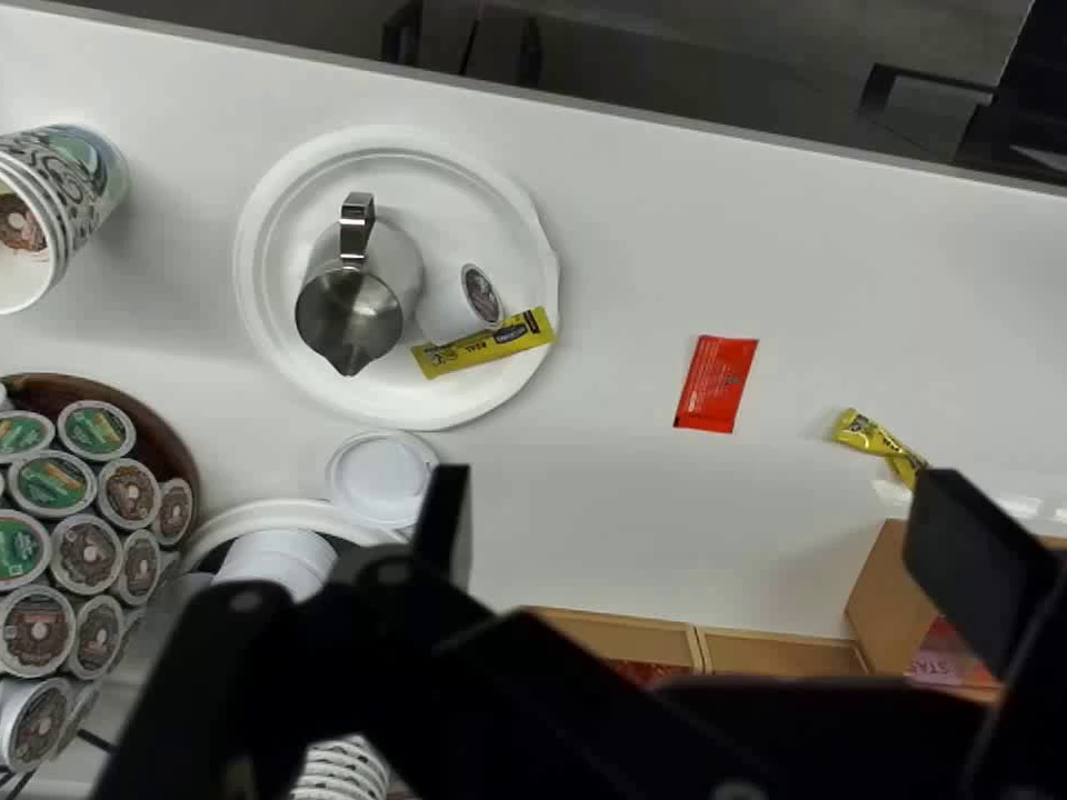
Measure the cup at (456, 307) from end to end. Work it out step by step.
Real size ≈ 5.8 cm
Edge pixels: (419, 326), (494, 289)
Size in pixels = √((494 − 419)² + (326 − 289)²) = 84 px
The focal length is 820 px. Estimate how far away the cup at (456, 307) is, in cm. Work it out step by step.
Distance = focal length × real size / size in pixels = 820 × 5.8 / 84 = 56.6 cm
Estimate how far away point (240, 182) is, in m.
0.541
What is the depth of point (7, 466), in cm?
51.6
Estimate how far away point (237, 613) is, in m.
0.104
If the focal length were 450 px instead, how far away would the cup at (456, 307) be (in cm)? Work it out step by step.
Distance = focal length × real size / size in pixels = 450 × 5.8 / 84 = 31.1 cm
